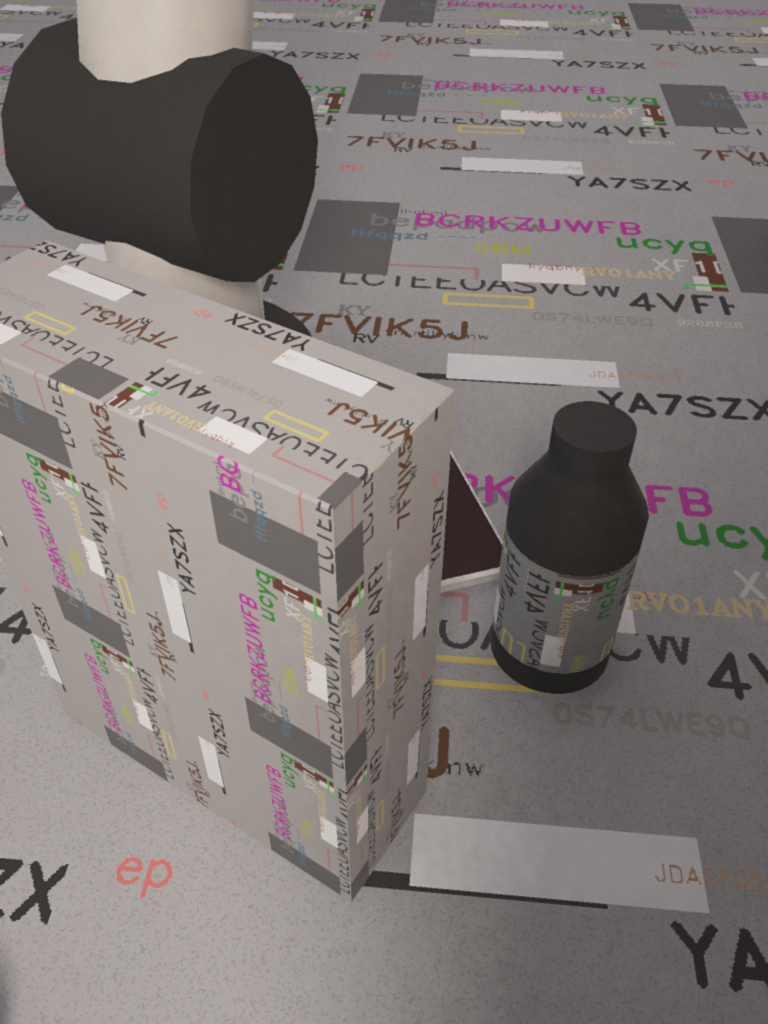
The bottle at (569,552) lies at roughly 0.333 m from the camera.
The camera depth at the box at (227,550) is 0.226 m.
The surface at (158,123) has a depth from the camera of 0.389 m.
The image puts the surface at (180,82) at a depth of 0.390 m.
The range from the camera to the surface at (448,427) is 0.230 m.
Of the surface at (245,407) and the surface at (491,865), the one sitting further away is the surface at (491,865).
